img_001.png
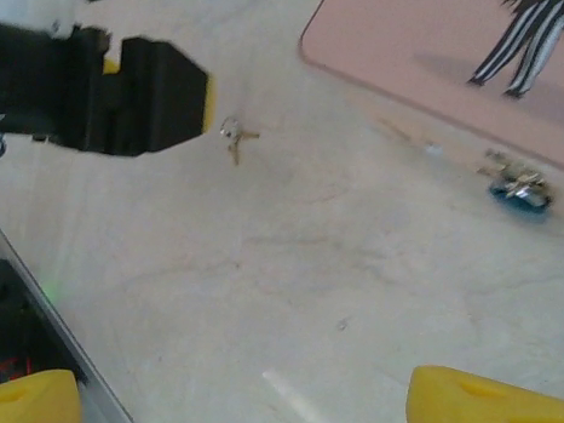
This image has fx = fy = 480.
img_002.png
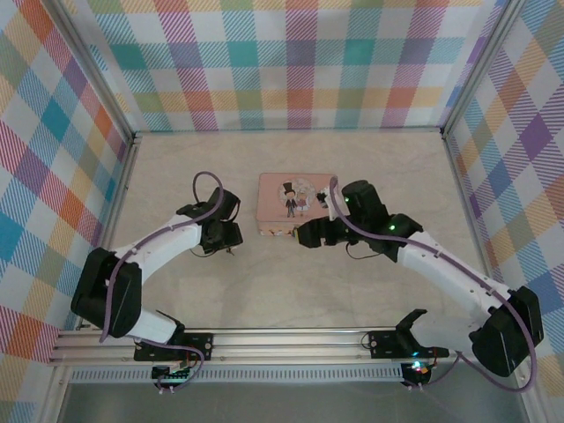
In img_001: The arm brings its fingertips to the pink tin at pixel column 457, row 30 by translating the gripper 9.1 cm to the right, 5.4 cm up and 14.2 cm forward.
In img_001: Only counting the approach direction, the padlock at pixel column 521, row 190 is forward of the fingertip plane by 11.3 cm.
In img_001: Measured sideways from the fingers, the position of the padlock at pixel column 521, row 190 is 11.7 cm to the right.
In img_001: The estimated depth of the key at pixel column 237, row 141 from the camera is 37.1 cm.
